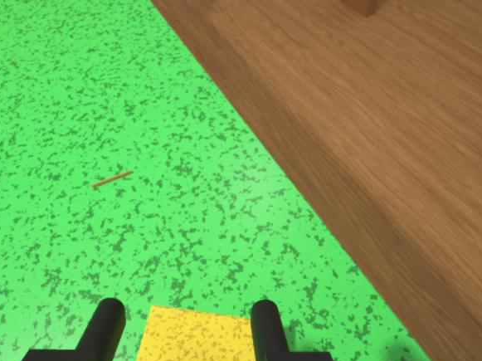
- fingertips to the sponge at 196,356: 10 cm
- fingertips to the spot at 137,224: 20 cm
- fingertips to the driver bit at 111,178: 25 cm
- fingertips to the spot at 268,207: 19 cm
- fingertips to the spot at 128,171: 25 cm
